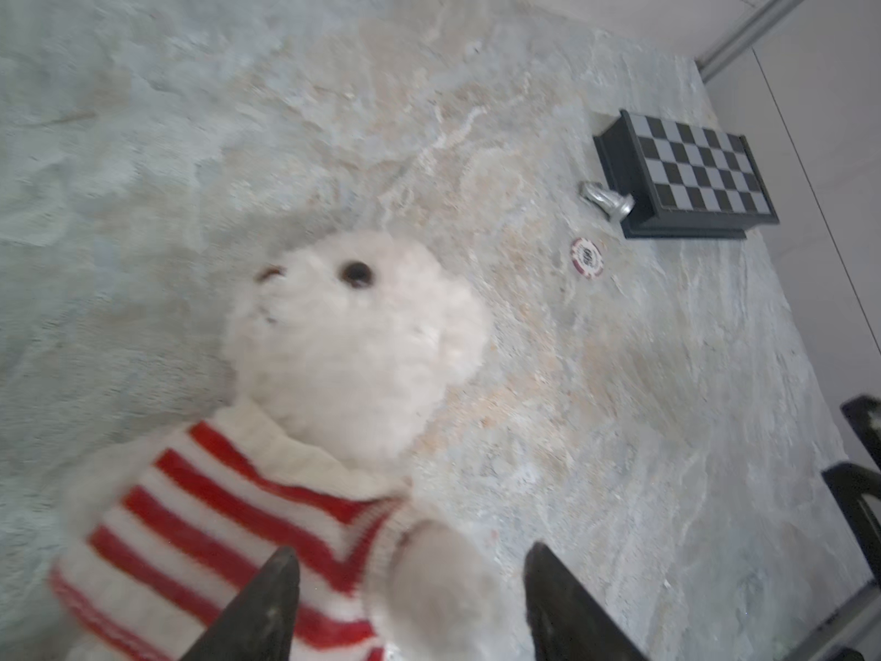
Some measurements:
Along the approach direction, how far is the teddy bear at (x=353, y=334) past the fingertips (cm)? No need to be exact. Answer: Roughly 9 cm
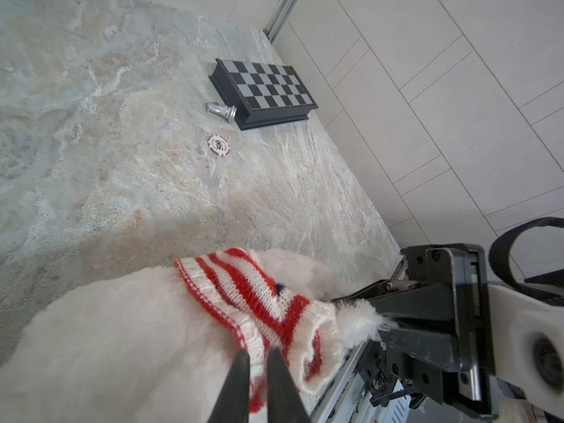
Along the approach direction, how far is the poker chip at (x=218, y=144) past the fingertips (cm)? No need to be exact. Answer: Roughly 37 cm
